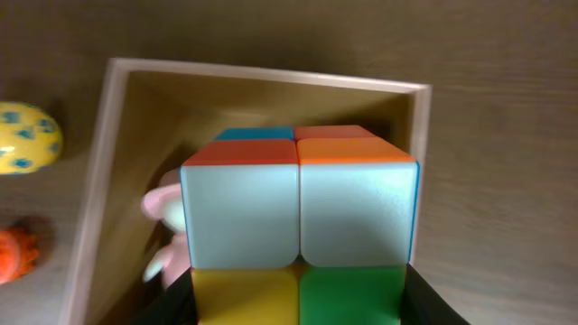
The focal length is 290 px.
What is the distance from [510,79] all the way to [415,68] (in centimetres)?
7.9

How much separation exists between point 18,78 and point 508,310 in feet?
1.715

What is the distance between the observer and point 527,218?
237 mm

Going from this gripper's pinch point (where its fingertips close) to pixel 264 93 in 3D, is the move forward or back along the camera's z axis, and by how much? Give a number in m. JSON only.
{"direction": "forward", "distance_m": 0.108}

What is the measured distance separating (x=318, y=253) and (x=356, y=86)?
0.122 metres

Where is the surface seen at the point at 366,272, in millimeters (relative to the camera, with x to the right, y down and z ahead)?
(18, 25, 65)

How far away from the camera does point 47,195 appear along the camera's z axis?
0.297 m

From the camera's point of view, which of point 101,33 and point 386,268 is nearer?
point 386,268

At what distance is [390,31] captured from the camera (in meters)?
0.269

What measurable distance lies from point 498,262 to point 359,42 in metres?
0.222

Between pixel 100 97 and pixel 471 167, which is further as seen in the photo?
pixel 100 97

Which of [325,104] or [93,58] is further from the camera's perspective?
[93,58]

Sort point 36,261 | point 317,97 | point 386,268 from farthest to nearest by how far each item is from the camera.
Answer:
point 36,261 → point 317,97 → point 386,268

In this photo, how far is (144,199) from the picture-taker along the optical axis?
228 mm

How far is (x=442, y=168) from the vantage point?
25.0 cm

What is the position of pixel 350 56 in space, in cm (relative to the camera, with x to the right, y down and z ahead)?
(6.0, -9.8, 27.2)

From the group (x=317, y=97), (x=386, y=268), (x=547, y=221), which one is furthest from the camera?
(x=547, y=221)

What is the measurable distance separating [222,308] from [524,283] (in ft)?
0.887

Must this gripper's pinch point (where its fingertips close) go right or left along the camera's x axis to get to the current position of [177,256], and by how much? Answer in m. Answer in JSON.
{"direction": "left", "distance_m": 0.084}

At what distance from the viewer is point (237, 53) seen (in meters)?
0.287

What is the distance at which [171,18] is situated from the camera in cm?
30.1

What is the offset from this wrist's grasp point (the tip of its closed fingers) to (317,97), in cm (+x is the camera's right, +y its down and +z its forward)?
(2.1, -7.7, 9.8)

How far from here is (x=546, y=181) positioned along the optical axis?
239mm

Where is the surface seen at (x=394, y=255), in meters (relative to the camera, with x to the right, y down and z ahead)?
(0.023, 0.020, 0.064)

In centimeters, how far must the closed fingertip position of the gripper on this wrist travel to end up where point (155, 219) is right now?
18.7

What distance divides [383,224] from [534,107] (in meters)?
0.271

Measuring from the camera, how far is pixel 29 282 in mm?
289
